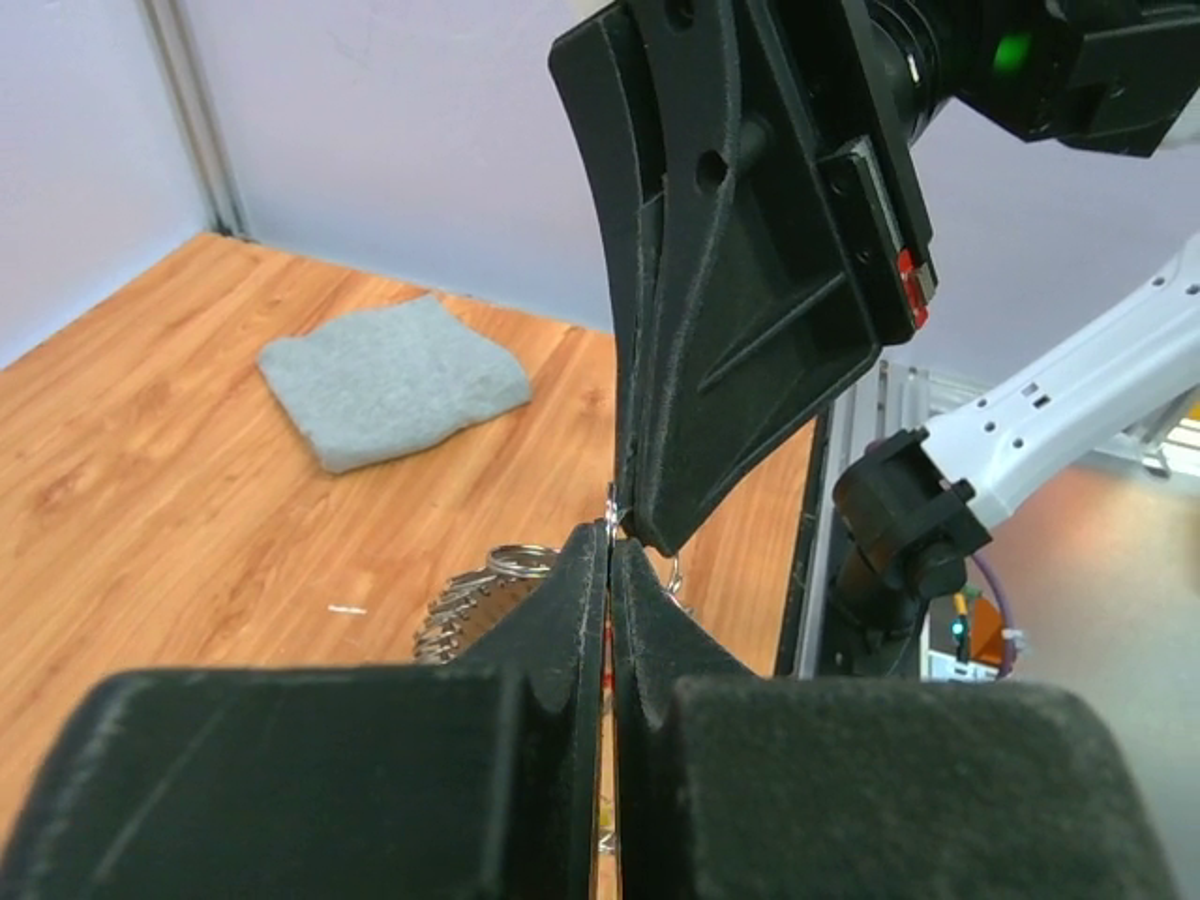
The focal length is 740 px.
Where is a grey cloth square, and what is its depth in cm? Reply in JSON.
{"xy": [381, 383], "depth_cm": 64.1}
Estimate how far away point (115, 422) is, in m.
0.609
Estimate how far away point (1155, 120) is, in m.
0.228
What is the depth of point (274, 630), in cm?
49.2
